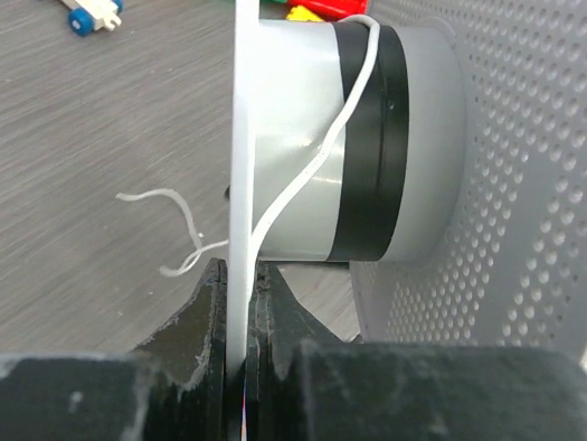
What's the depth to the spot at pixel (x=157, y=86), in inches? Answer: 21.3 in.
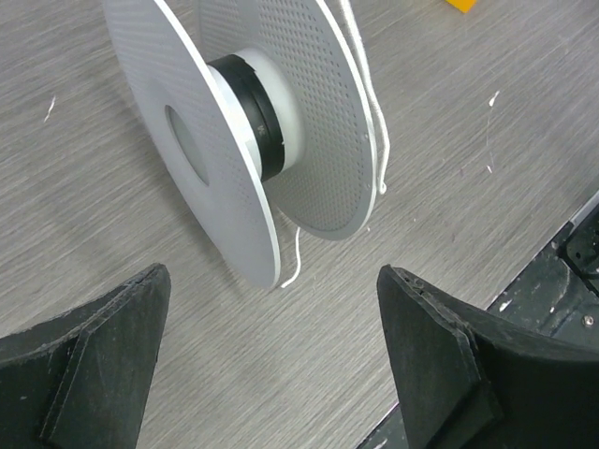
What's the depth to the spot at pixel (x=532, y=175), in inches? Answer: 17.4 in.
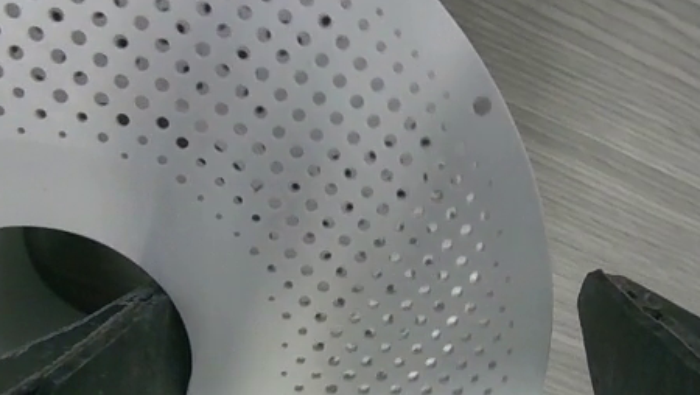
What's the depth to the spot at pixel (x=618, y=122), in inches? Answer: 7.4 in.
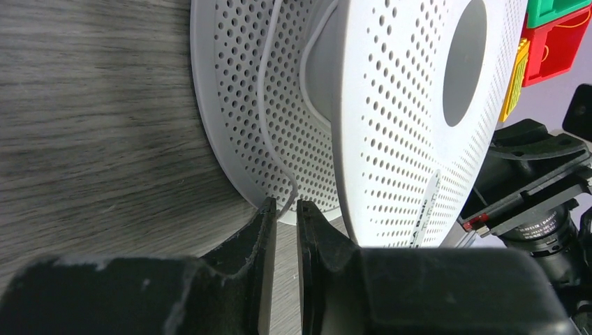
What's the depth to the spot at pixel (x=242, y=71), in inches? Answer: 4.8 in.
